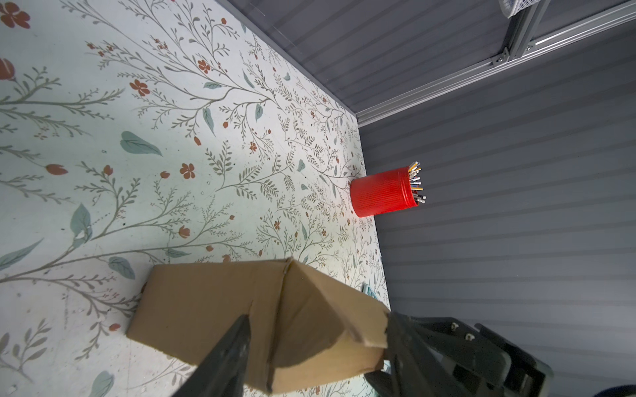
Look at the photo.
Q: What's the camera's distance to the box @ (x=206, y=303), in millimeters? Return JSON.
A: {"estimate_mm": 136}
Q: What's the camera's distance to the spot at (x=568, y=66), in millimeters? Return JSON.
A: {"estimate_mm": 567}
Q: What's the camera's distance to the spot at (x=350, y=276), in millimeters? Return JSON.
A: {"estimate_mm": 516}
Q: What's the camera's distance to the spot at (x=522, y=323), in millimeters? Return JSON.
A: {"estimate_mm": 606}
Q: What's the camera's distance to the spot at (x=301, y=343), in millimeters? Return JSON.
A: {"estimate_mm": 94}
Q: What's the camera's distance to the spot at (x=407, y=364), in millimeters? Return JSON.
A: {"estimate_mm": 73}
